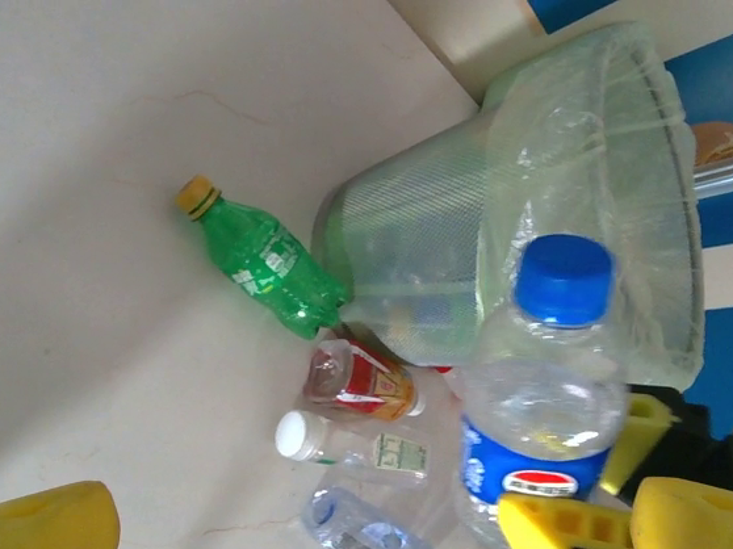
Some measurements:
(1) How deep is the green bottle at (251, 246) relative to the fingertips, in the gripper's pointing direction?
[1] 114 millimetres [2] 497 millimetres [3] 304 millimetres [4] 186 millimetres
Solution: 3
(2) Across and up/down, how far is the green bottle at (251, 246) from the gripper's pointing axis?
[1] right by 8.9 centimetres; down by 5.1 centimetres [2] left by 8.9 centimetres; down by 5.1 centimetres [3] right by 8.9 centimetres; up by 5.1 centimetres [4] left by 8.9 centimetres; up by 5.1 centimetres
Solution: 2
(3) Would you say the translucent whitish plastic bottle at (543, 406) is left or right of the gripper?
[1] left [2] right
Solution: 2
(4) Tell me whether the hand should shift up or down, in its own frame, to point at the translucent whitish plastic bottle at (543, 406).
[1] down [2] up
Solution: 1
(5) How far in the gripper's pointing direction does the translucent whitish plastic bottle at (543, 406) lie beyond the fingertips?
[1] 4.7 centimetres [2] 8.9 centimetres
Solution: 2
